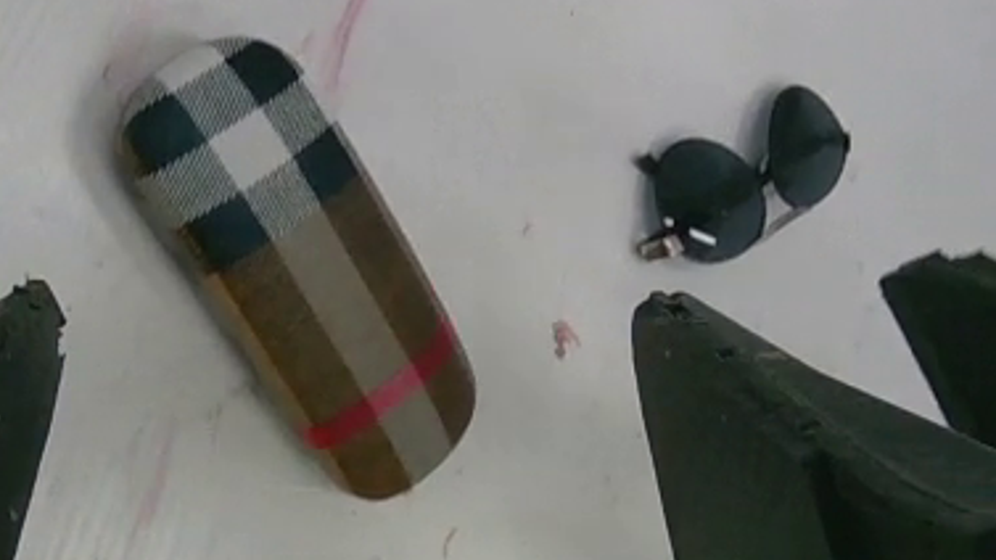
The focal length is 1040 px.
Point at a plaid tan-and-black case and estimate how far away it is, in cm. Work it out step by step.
Pixel: (297, 268)
Edge pixels: (217, 321), (386, 208)
Size in pixels = sqrt((386 - 217)**2 + (321 - 208)**2) = 203 px
True size ~ 6.1 cm
Distance = focal length * true size / size in pixels = 1040 * 6.1 / 203 = 31.3 cm
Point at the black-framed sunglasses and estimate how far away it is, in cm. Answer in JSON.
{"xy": [746, 180], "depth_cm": 45.8}
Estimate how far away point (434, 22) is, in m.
0.374
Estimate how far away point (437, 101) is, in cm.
37.6
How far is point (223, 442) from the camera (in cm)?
32.9
